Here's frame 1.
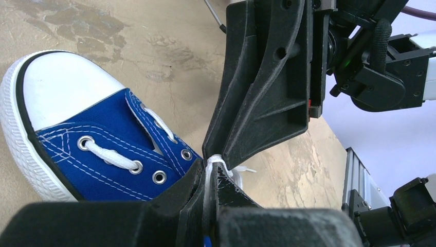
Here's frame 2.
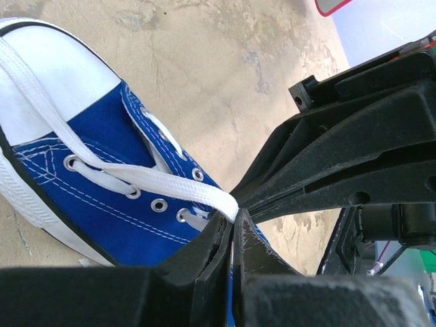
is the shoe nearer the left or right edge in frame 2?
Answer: Left.
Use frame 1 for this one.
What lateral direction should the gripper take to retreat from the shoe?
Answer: Right.
